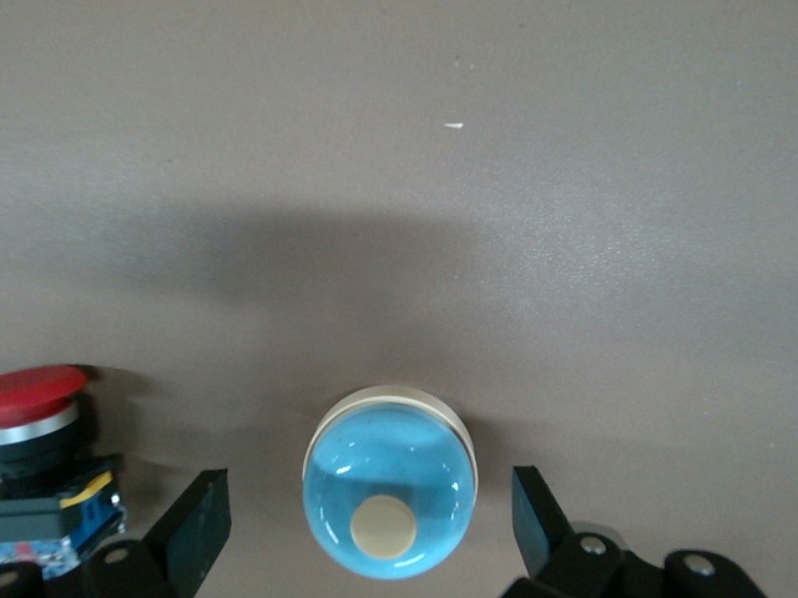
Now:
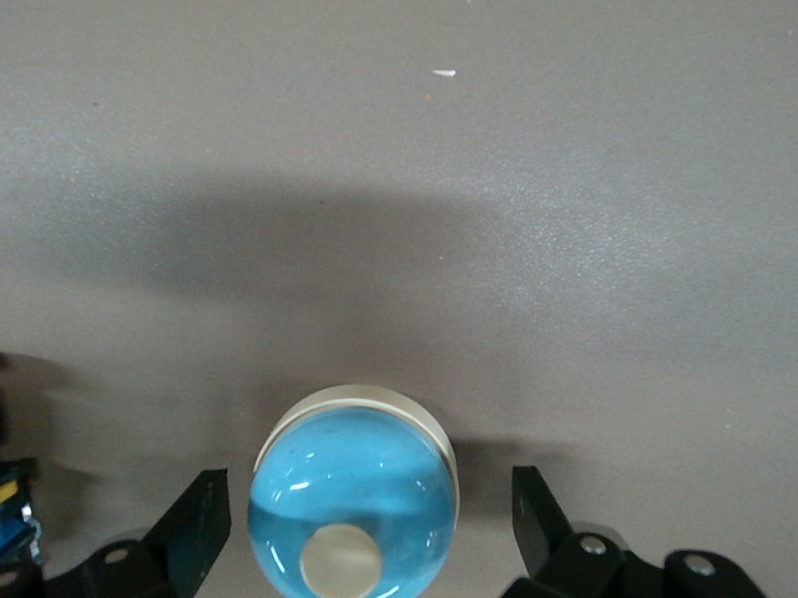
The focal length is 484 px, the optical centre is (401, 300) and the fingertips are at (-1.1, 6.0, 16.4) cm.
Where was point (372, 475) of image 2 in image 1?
[405, 458]
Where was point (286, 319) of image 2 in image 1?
[326, 331]
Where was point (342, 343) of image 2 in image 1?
[374, 350]
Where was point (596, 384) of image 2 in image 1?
[590, 379]
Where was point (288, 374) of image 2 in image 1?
[331, 377]
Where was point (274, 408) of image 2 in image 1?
[320, 406]
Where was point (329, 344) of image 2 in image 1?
[364, 351]
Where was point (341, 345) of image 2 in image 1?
[373, 352]
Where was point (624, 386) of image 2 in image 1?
[614, 380]
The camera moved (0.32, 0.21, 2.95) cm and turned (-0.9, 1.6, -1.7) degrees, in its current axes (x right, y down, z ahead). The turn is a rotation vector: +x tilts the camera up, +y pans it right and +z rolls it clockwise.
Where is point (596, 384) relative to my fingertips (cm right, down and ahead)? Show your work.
In image 1: (590, 379)
Lens distortion: small
With the camera's turn undone = (590, 379) rotated by (0.9, -1.6, 1.7) degrees = (572, 376)
Shift in x = 572 - 596 = -24 px
Pixels from centre = 572 - 401 = 171 px
Depth = (focal length * move right - pixels from centre * move ahead) / shift = (484 * 0.32 - 171 * 2.95) / (-24) = (154.88 - 504.45) / (-24) = -349.57 / (-24) = 14.6 cm
Right of the camera = (x - centre x) * depth / focal length = (596 - 401) * 14.6 / 484 = 5.9 cm
Down from the camera = (y - centre y) * depth / focal length = (384 - 300) * 14.6 / 484 = 2.5 cm
Offset = (right, down, depth) - fingertips = (5.9, 2.5, 14.6) - (-1.1, 6.0, 16.4) = (7.0, -3.5, -1.8) cm
Between the fingers? no
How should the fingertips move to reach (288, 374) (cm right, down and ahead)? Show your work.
In image 1: (331, 377)
Lens distortion: small
With the camera's turn undone = (331, 377) rotated by (0.9, -1.6, 1.7) degrees = (315, 367)
Shift in x = 315 - 288 = 27 px
Pixels from centre = 315 - 401 = -86 px
Depth = (focal length * move right - pixels from centre * move ahead) / shift = (484 * 0.32 - (-86) * 2.95) / 27 = (154.88 - (-253.7)) / 27 = 408.58 / 27 = 15.1 cm
Right of the camera = (x - centre x) * depth / focal length = (288 - 401) * 15.1 / 484 = -3.5 cm
Down from the camera = (y - centre y) * depth / focal length = (374 - 300) * 15.1 / 484 = 2.3 cm
Offset = (right, down, depth) - fingertips = (-3.5, 2.3, 15.1) - (-1.1, 6.0, 16.4) = (-2.4, -3.7, -1.3) cm
Between the fingers? no
